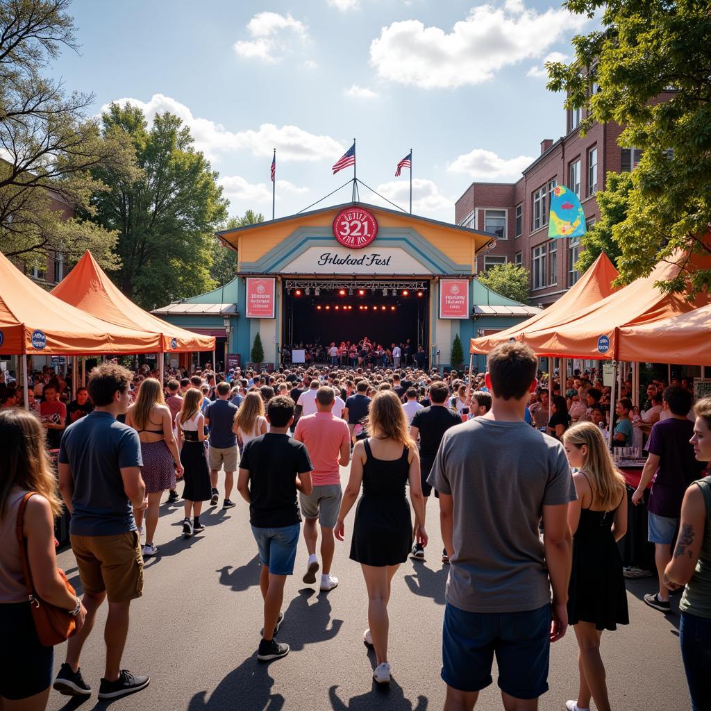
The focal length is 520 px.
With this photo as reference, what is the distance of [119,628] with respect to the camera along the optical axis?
132 inches

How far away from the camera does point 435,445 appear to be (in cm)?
611

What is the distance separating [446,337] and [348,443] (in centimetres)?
2429

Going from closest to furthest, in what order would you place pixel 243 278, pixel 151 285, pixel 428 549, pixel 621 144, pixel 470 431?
pixel 470 431 < pixel 428 549 < pixel 621 144 < pixel 243 278 < pixel 151 285

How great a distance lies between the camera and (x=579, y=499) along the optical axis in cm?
309

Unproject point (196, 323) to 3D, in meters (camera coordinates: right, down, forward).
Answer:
(-8.82, -1.75, 28.97)

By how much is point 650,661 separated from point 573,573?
1.40 m

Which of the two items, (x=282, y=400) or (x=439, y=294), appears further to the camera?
(x=439, y=294)

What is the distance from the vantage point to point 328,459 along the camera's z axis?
16.9ft

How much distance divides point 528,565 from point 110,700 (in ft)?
9.29

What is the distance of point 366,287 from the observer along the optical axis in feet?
94.3

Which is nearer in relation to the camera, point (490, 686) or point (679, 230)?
point (490, 686)

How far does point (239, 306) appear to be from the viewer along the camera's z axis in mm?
28547

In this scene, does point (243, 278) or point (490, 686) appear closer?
point (490, 686)

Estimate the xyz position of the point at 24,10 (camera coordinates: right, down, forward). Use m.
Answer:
(-10.95, -11.41, 17.31)

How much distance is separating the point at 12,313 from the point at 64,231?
15.3 metres

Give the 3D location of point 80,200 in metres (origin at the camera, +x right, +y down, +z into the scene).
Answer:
(-10.68, -6.02, 20.30)

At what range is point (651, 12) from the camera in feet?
24.0

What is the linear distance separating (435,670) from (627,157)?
2937 centimetres

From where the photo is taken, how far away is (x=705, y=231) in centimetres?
705

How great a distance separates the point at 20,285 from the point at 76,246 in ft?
46.9

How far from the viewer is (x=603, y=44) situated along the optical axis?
8.22 metres

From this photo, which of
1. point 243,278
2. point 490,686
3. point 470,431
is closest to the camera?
point 470,431
